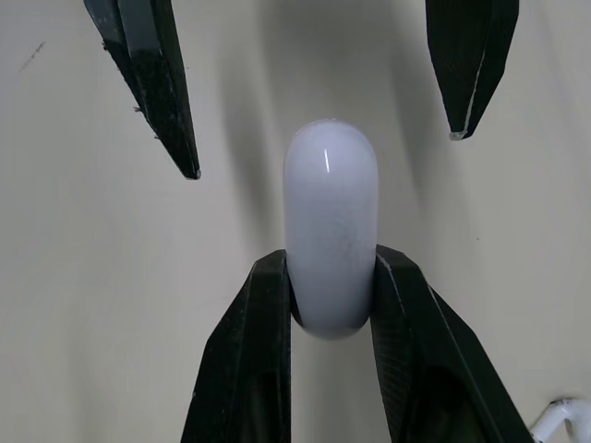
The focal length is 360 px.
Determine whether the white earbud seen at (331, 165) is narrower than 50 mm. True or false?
true

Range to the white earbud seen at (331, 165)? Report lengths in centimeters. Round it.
7 cm

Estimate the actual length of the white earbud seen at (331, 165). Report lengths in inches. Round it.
2 in

